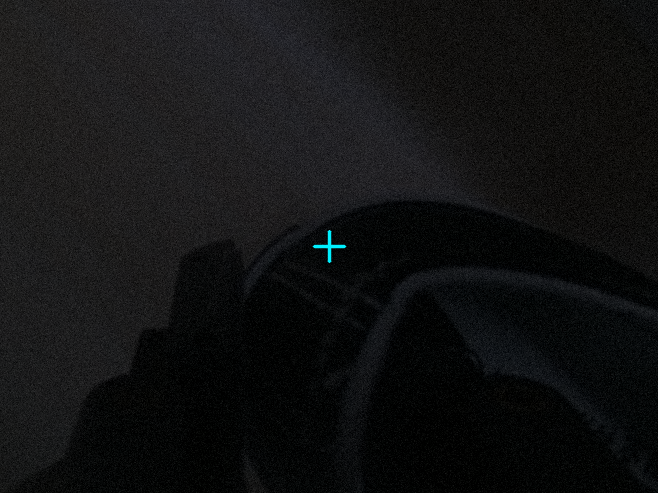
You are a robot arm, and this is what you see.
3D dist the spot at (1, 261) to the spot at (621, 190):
0.14 metres
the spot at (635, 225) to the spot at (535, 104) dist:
0.03 metres
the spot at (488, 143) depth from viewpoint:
0.15 metres
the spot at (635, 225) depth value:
0.15 metres
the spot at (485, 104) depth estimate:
0.15 metres
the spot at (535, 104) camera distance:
0.15 metres
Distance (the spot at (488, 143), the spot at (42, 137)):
0.10 metres
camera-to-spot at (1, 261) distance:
0.14 metres
